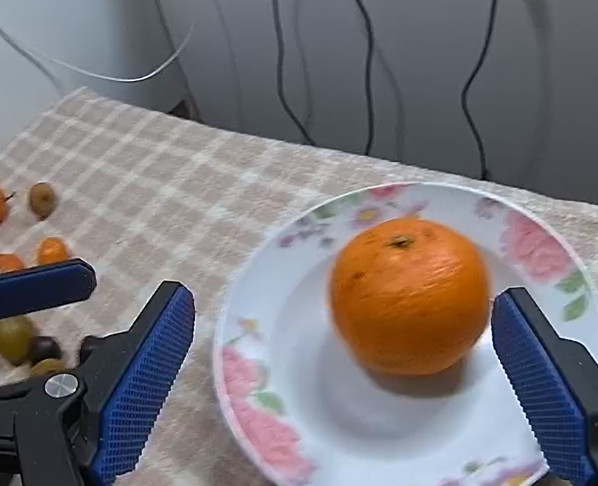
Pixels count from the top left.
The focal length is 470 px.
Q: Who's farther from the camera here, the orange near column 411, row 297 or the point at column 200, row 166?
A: the point at column 200, row 166
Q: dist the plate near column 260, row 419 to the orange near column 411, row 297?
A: approx. 8.3 centimeters
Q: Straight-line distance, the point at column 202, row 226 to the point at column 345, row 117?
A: approx. 29.8 centimeters
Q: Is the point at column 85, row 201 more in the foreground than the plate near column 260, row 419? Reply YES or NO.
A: NO
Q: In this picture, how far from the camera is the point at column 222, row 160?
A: approx. 35.1 centimeters
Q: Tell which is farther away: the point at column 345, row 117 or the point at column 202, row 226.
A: the point at column 345, row 117
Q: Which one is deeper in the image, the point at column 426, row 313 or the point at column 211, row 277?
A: the point at column 211, row 277
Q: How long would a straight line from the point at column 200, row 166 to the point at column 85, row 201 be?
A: approx. 10.3 centimeters
